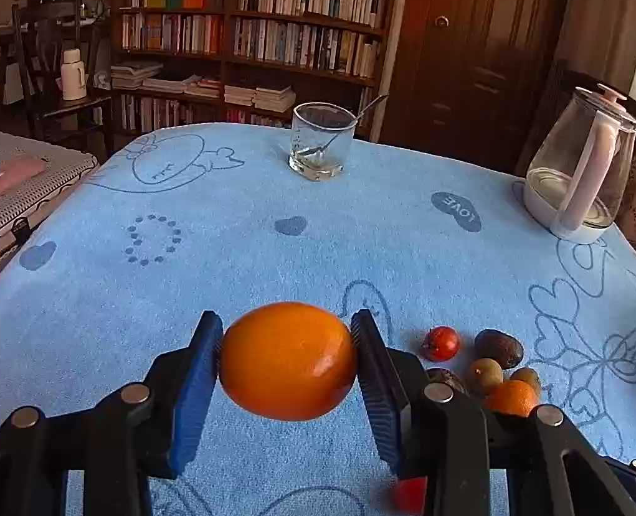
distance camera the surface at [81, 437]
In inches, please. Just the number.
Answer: 2.5
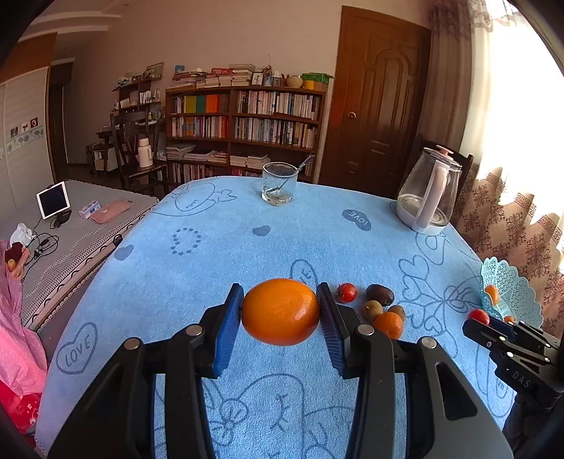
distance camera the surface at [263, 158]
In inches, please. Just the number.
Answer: 77.0
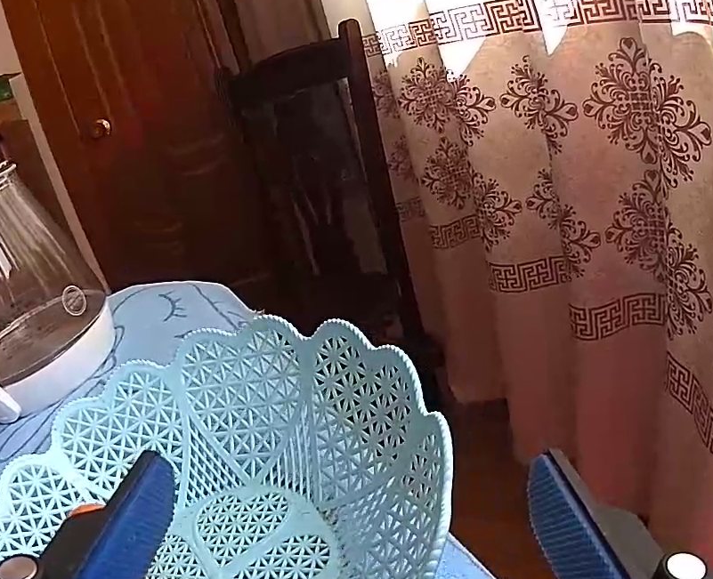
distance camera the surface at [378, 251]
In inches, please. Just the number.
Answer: 48.9
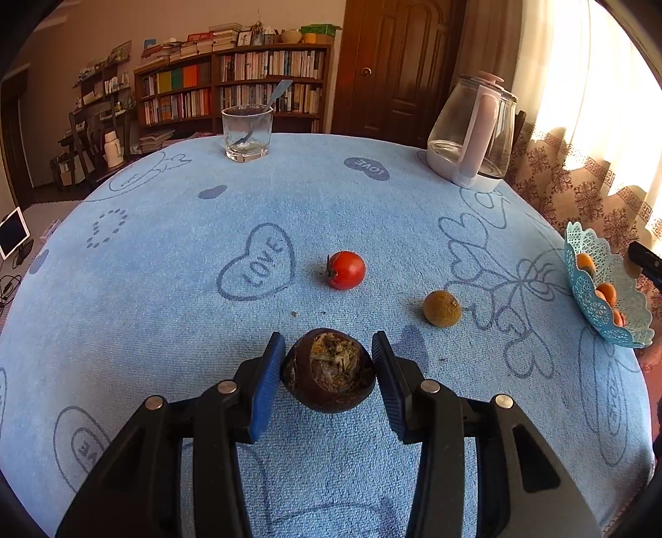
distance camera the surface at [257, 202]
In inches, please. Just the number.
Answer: 9.6
